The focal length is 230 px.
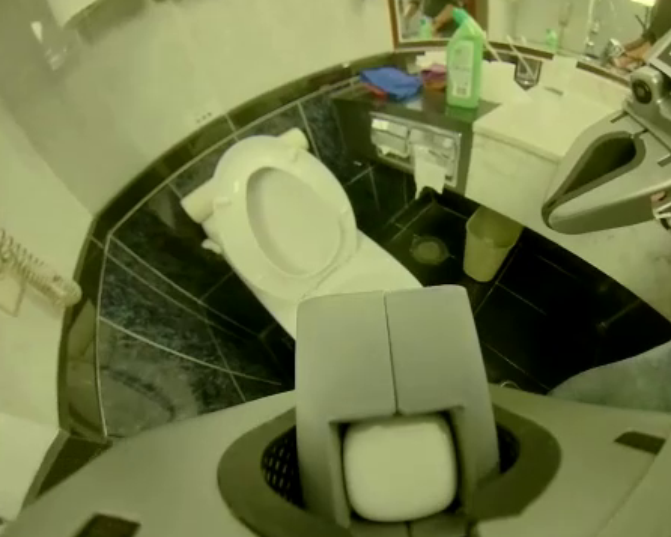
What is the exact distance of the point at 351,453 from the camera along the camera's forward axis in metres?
0.066

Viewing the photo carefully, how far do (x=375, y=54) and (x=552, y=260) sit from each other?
130.7cm

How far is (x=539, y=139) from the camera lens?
308 millimetres

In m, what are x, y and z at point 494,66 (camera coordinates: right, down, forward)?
(0.378, -0.533, 0.373)

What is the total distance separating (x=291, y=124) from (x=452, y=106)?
19.47 inches

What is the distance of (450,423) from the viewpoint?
2.47 inches

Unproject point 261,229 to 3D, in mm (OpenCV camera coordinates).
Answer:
(-192, -99, 582)

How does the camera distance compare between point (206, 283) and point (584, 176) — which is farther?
point (206, 283)

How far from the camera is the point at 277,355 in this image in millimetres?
1076

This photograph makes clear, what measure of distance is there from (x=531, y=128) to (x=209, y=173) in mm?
847

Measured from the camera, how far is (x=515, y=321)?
802 millimetres

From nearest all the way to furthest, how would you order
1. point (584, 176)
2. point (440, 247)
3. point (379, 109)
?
point (584, 176) → point (379, 109) → point (440, 247)

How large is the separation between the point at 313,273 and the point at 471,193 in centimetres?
49.9

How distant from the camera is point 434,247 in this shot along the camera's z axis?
117.0 cm

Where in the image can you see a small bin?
(488, 241)

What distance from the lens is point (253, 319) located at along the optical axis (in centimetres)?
107.9

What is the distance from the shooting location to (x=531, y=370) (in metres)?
0.661

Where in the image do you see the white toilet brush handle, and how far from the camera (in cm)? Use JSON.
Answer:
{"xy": [397, 470], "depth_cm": 5.9}

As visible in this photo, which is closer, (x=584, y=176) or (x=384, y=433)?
(x=384, y=433)
